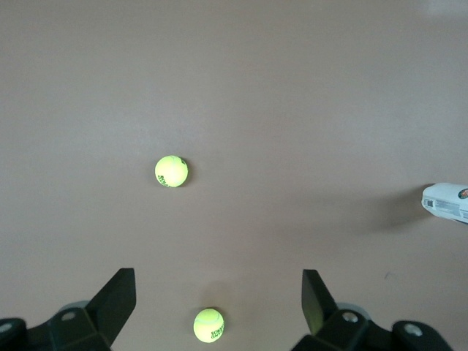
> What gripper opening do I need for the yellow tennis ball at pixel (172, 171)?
about 6 cm
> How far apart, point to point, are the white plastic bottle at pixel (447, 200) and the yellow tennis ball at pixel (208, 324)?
about 55 cm
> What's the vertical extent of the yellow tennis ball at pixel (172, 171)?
about 6 cm
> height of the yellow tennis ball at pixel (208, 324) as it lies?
about 6 cm
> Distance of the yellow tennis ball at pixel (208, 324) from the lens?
about 61 cm
